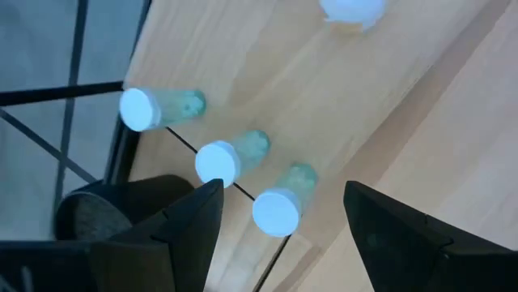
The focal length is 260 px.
**Making a two-panel strip of the bottle near 154,109 and the cap near 276,208 arranged as they are in the photo, which panel goes on the left, the cap near 276,208 or the bottle near 154,109?**
The bottle.

**If a tape measure were stretched from the bottle near 154,109 to the cap near 276,208, which way would it unroll in the image, right or left?**
Right.

**If a printer prints this photo starting from its top edge, which of the cap near 276,208 or the bottle near 154,109 gets printed first?**
The bottle.

